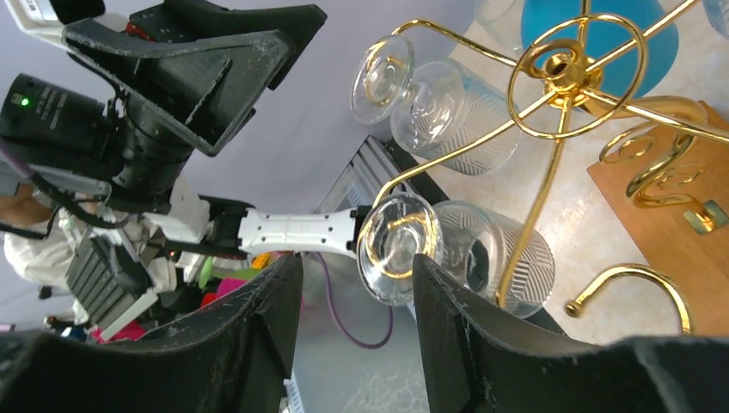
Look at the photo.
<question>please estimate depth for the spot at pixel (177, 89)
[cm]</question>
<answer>about 22.2 cm</answer>
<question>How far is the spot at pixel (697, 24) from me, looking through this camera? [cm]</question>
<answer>about 40.2 cm</answer>
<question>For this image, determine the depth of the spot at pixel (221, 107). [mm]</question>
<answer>about 225 mm</answer>
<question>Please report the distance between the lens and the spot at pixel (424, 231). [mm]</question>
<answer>about 182 mm</answer>
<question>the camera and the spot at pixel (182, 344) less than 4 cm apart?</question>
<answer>no</answer>
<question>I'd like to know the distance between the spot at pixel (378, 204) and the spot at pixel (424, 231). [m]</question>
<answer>about 0.033 m</answer>
